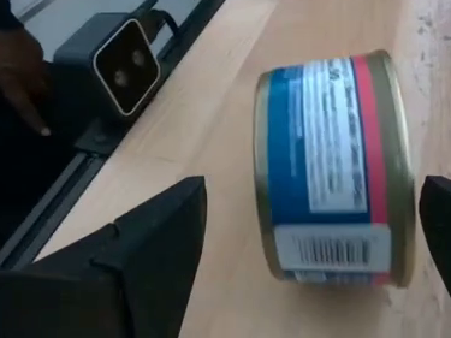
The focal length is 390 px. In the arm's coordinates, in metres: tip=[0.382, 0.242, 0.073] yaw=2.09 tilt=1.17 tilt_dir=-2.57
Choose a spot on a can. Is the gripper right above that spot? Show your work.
Can: at (334, 170)
Where the gripper would land: (312, 188)
Error right in the image ≈ 0.006 m
Error up in the image ≈ 0.002 m
Image right, in the arm's axes = (cos(yaw), sin(yaw)) = (cos(2.09), sin(2.09)) = (-0.496, 0.868)
Image up, in the arm's axes = (-sin(yaw), cos(yaw)) = (-0.868, -0.496)
Move = error right × image right + error up × image up = 0.006 × (-0.496, 0.868) + 0.002 × (-0.868, -0.496) = (-0.005, 0.004) m
Target = tip + move = (0.382, 0.242) + (-0.005, 0.004) = (0.377, 0.246) m
Length of the move = √((-0.005)² + 0.004²) = 0.006 m
Lined up (within 0.02 m)? 0.006 < 0.02, so yes
